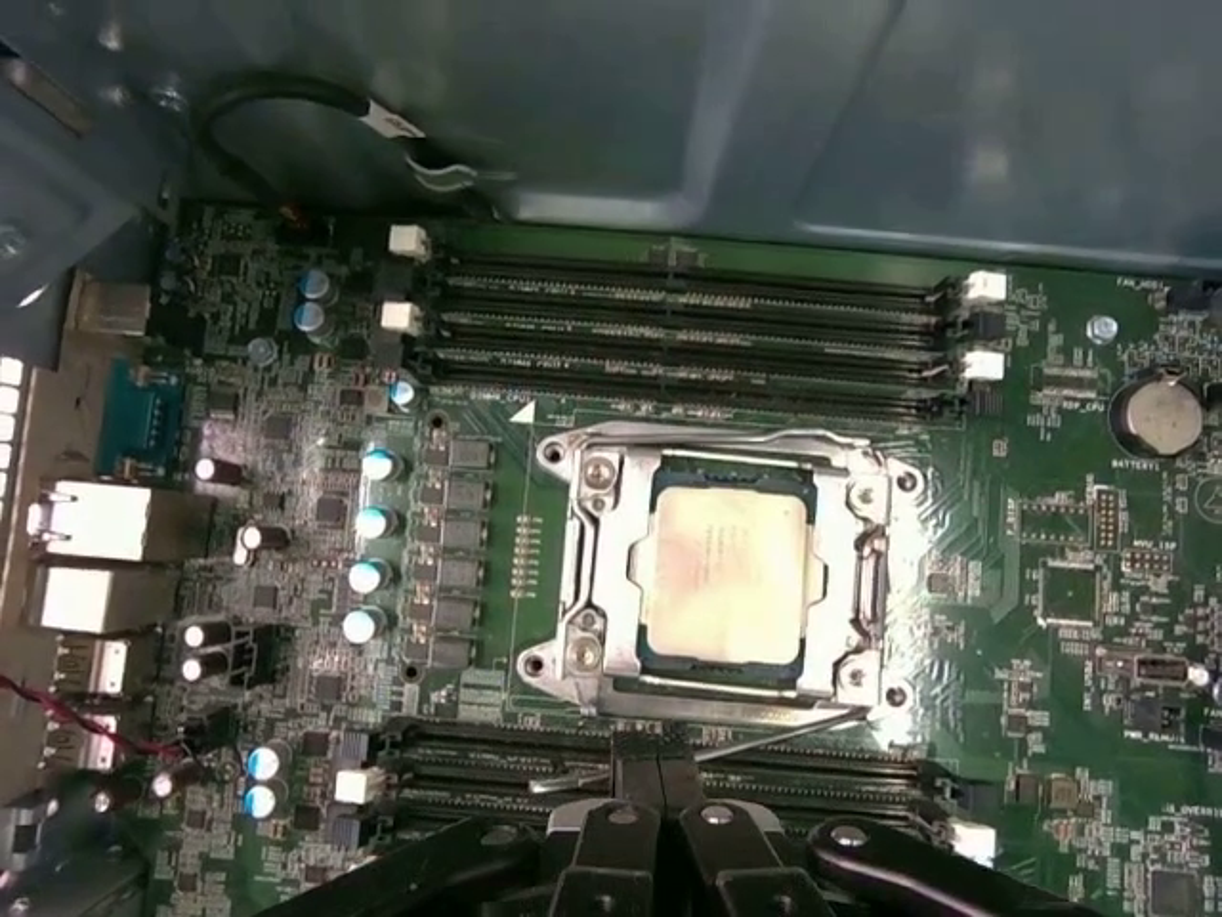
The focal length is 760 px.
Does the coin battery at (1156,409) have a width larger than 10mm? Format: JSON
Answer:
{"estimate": true}
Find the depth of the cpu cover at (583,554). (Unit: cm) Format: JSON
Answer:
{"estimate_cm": 19.5}
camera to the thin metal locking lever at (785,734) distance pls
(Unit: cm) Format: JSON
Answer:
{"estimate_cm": 19.3}
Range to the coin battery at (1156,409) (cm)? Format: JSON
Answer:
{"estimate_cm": 19.8}
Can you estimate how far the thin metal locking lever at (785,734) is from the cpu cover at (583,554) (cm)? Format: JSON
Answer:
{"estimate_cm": 6.9}
